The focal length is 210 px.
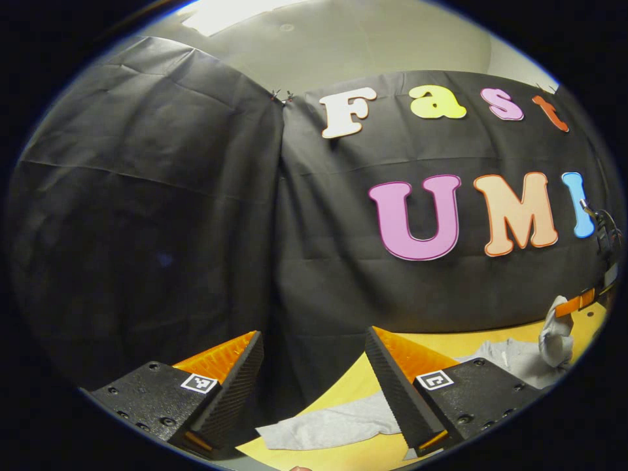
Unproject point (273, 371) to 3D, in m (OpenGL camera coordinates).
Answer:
(-0.161, -0.621, -0.667)

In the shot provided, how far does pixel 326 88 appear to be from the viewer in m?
0.79

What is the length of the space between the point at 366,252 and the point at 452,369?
2.162 ft

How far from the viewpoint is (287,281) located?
80.4cm

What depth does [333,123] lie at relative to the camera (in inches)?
30.37

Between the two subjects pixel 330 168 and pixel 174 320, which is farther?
pixel 330 168

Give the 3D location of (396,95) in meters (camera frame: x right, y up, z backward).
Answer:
(0.344, 0.668, -0.637)

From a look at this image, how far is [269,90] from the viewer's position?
0.84 meters

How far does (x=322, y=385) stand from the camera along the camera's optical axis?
741 mm

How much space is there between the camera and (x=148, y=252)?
0.35m

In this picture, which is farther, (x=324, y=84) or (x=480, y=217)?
(x=324, y=84)

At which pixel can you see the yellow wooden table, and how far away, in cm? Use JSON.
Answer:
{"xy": [362, 386], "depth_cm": 39.1}

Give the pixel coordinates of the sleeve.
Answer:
[331, 426]

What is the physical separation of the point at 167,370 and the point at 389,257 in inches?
27.36

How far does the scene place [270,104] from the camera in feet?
2.58

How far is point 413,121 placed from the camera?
0.62 meters

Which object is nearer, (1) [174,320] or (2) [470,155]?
(1) [174,320]

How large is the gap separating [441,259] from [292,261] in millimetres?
544

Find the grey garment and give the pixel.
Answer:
(515, 356)

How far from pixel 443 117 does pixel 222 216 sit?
87.2 centimetres
